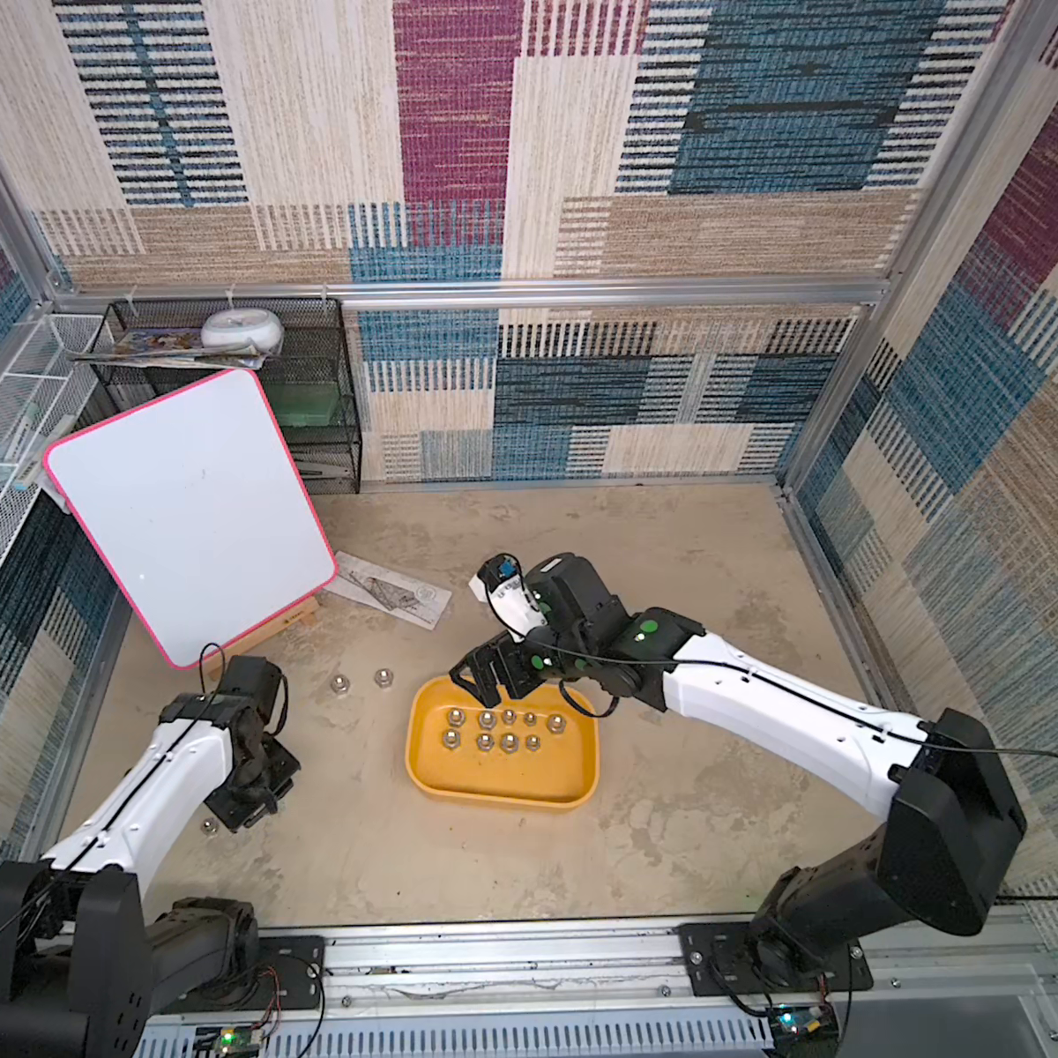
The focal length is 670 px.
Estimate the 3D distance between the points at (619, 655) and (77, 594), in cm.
84.4
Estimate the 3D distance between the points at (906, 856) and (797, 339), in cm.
84.8
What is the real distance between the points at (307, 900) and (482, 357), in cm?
80.6
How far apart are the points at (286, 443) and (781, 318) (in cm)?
76.8
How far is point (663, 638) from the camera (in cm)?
59.3
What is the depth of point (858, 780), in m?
0.458
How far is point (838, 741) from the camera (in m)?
0.473
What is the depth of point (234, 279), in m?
0.943
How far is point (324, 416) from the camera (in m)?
0.962
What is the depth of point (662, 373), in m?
1.104
